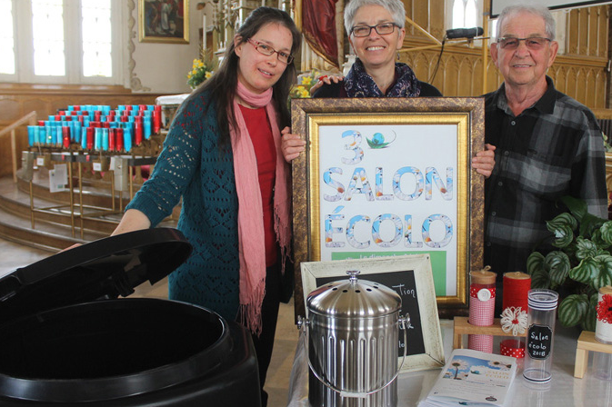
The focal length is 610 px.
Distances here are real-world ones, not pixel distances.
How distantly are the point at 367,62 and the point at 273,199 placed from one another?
0.49 metres

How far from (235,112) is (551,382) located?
1067 millimetres

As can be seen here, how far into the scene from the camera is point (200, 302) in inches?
70.1

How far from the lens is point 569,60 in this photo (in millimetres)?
10502

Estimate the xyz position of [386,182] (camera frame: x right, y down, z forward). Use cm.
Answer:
(20, -5, 155)

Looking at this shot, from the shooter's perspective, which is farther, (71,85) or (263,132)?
(71,85)

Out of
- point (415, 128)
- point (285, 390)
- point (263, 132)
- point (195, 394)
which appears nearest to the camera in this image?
point (195, 394)

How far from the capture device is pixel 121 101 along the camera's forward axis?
12441mm

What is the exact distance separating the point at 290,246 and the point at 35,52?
11858 mm

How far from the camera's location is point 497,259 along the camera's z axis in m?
1.75

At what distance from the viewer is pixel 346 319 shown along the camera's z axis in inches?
41.4

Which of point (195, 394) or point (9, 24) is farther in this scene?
point (9, 24)

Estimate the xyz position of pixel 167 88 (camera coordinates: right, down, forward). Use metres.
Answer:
(-2.91, -2.42, 12.96)

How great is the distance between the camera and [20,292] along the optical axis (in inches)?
37.3

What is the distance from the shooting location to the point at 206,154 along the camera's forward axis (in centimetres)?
170

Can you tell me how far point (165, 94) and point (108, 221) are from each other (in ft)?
22.6

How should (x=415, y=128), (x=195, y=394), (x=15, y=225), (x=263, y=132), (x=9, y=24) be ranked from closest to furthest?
(x=195, y=394) < (x=415, y=128) < (x=263, y=132) < (x=15, y=225) < (x=9, y=24)

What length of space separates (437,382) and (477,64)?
8.85 meters

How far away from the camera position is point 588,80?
10790 millimetres

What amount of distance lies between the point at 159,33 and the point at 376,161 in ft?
39.8

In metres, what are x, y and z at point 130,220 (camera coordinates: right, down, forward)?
(-0.43, 0.04, 1.51)

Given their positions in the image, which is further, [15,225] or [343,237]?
[15,225]

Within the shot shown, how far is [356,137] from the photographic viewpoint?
5.08ft
